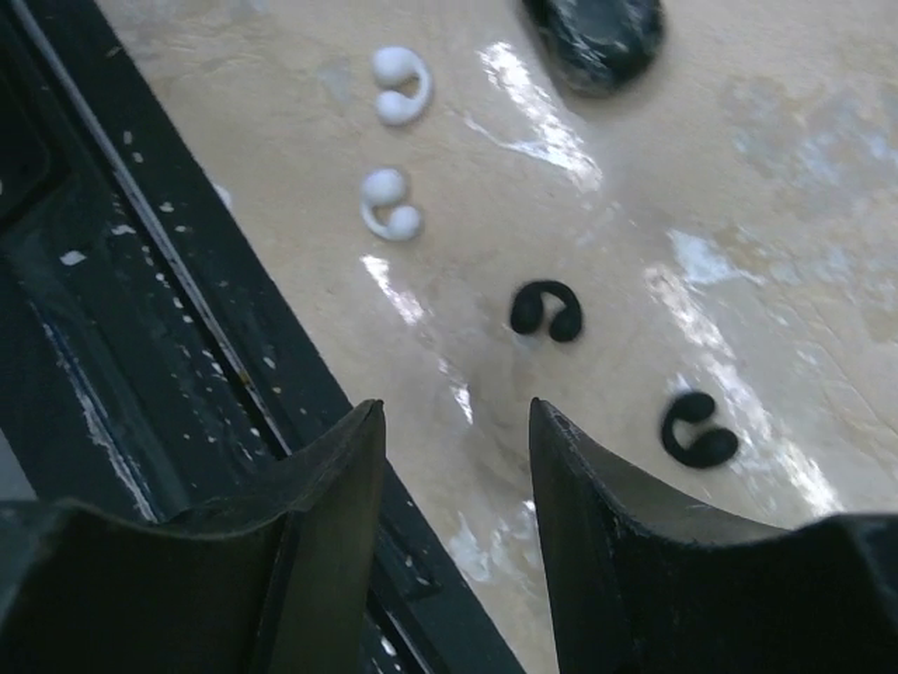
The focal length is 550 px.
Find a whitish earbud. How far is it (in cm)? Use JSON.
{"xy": [397, 63], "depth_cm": 21.1}
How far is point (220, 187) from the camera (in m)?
0.237
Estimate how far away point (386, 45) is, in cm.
22.1
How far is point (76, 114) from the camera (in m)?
0.262
